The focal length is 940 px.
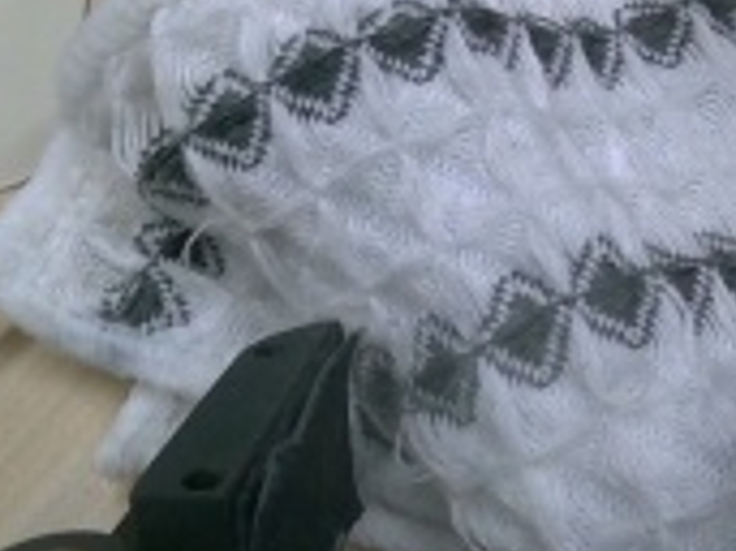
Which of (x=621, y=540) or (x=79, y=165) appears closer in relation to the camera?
(x=621, y=540)

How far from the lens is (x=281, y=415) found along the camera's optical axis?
0.079m

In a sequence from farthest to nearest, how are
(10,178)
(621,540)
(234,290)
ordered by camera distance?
(10,178)
(234,290)
(621,540)

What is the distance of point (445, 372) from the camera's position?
9.7cm

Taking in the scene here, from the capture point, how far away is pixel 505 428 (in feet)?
0.305

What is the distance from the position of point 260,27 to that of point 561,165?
37 millimetres

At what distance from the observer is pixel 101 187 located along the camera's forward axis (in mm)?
119

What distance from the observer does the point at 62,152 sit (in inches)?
4.84

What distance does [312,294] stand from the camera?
4.12 inches

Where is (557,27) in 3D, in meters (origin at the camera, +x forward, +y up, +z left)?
(0.123, 0.033, -0.025)

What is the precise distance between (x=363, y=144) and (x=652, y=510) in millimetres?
49

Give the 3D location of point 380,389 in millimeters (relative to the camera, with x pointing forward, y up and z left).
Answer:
(100, -12, -2)

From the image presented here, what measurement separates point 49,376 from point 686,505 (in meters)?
0.077

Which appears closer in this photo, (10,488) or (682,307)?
(682,307)

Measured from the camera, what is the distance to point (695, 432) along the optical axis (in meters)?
0.092

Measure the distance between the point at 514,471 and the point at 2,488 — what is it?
66mm

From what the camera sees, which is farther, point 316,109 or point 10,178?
point 10,178

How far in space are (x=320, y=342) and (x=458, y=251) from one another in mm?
19

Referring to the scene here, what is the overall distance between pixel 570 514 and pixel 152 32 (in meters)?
0.069

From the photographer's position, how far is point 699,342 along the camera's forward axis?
0.315ft

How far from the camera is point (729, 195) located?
0.355ft

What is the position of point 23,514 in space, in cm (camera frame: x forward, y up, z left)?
(11.9, -2.9, 4.1)

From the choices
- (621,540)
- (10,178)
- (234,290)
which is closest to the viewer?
(621,540)
